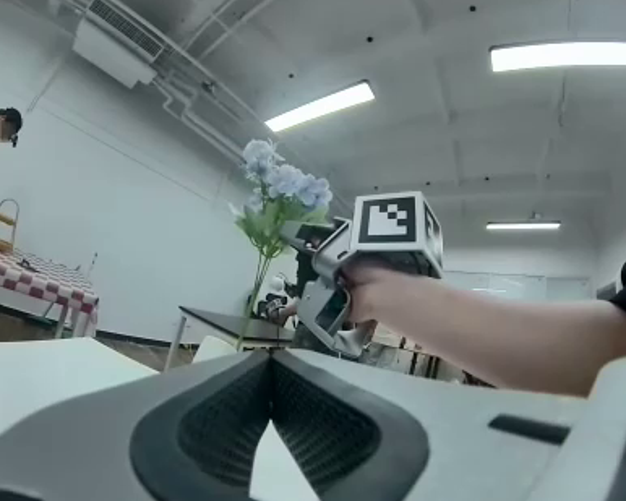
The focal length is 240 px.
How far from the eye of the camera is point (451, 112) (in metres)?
2.767

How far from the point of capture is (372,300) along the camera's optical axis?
0.720ft

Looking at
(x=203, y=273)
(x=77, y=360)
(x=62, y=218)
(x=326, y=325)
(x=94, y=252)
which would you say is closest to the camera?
(x=326, y=325)

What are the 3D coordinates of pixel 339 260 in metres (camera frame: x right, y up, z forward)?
(0.024, -0.009, 0.220)

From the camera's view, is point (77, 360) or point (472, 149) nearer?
point (77, 360)

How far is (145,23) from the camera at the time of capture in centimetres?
127.5

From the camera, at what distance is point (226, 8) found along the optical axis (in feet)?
5.415

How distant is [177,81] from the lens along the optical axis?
2086 millimetres

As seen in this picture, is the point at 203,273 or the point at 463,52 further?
the point at 203,273

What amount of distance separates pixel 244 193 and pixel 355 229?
3.836 meters

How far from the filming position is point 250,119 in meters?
3.205

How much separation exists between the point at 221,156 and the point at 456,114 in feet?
11.050

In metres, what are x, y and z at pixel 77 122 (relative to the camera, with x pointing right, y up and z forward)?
(-2.493, 1.373, 1.668)

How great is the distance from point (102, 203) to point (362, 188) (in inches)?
184.61

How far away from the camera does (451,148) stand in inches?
134.11

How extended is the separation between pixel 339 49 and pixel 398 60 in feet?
2.132

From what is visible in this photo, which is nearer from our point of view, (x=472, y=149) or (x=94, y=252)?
(x=94, y=252)

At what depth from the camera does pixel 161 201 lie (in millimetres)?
2667

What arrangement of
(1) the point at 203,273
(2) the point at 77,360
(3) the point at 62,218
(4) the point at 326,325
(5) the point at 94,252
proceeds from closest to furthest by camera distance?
1. (4) the point at 326,325
2. (2) the point at 77,360
3. (3) the point at 62,218
4. (5) the point at 94,252
5. (1) the point at 203,273

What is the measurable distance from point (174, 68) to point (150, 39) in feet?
1.727

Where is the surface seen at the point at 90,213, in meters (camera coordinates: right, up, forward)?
(-2.403, 0.377, 1.969)

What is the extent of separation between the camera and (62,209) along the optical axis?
1714mm

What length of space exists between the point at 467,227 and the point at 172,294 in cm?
563.6
